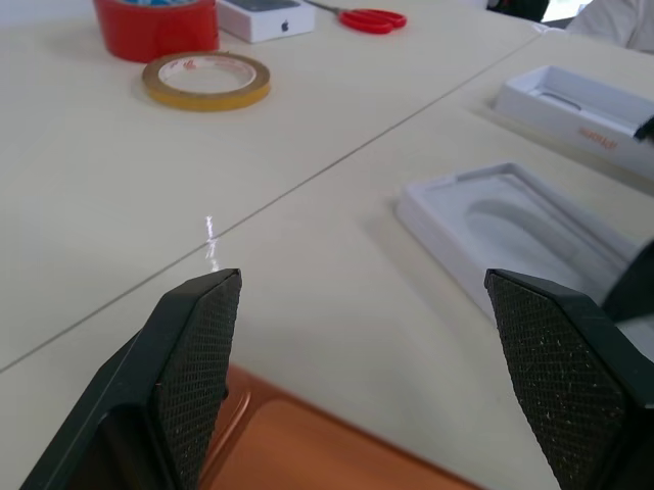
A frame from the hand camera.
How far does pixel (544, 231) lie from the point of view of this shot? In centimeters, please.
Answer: 24.0 centimeters
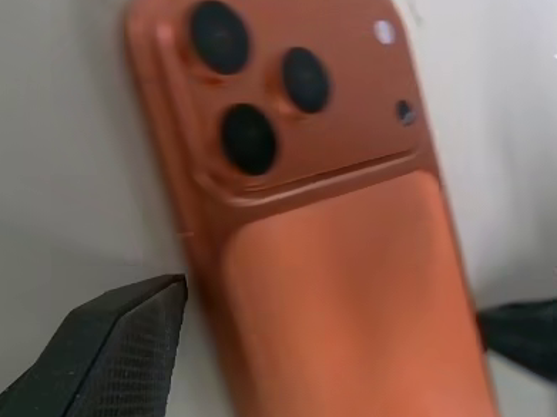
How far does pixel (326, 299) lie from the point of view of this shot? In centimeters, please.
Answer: 10.9 centimeters
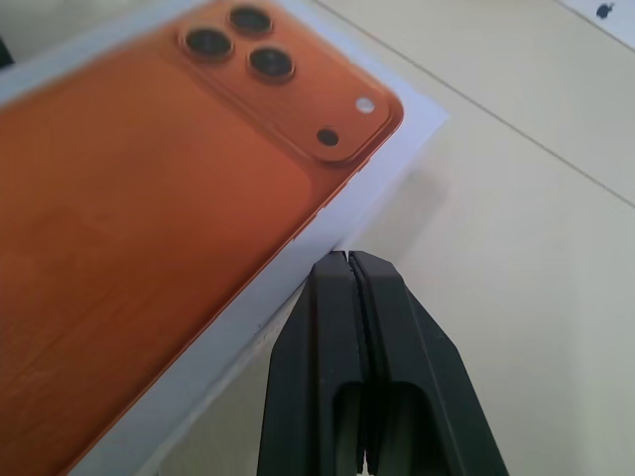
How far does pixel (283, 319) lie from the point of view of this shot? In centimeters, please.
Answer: 9.4 centimeters
